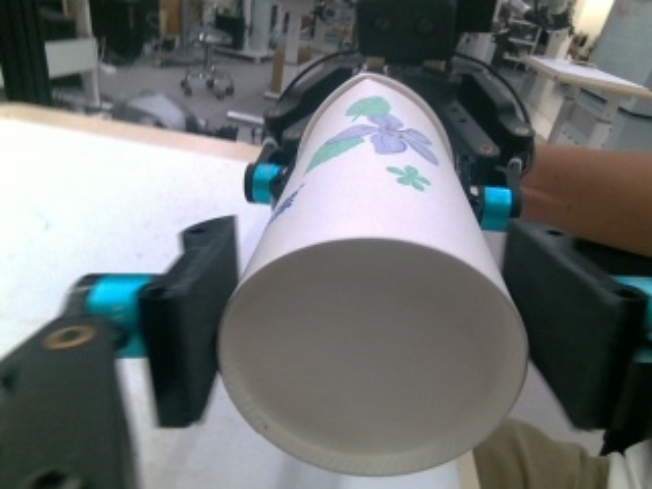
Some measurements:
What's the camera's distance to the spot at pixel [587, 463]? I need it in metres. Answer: 0.333 m
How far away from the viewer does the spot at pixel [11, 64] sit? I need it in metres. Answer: 1.154 m
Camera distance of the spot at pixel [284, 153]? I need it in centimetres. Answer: 17.8 cm
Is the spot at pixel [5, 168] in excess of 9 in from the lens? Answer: Yes
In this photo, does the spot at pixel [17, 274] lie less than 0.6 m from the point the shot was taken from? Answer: Yes
